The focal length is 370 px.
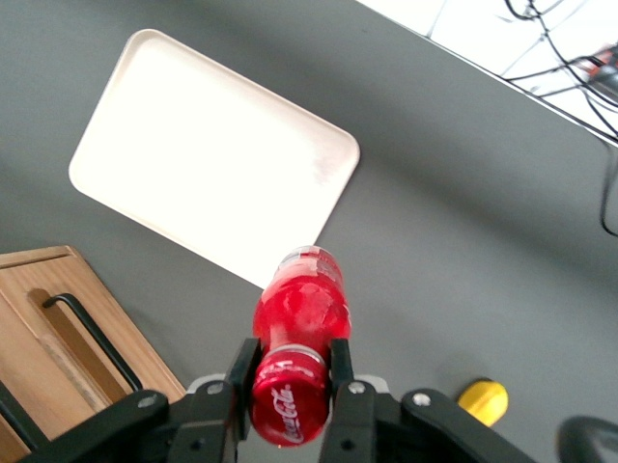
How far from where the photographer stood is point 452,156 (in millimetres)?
563

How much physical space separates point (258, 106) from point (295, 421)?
1.671 ft

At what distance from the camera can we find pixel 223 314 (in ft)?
1.90

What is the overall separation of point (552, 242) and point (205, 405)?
0.62 meters

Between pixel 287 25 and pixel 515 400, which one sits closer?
pixel 287 25

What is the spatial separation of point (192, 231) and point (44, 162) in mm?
248

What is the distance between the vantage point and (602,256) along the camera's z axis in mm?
574

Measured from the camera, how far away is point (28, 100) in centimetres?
55.4

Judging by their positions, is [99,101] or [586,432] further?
[586,432]

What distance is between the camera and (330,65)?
55.2 centimetres

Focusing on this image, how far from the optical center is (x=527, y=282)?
577 millimetres

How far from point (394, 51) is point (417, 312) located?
0.40 metres

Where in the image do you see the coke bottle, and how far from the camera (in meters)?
(300, 309), 0.153 meters

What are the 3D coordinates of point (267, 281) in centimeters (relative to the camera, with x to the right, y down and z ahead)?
(-7.0, 7.6, 57.4)

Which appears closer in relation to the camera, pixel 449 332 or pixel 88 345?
pixel 88 345

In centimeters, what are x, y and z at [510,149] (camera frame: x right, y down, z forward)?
(30.0, -12.5, 56.3)

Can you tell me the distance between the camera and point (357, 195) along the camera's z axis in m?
0.57

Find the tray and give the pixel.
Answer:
(208, 188)

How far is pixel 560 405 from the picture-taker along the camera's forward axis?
1.940 ft
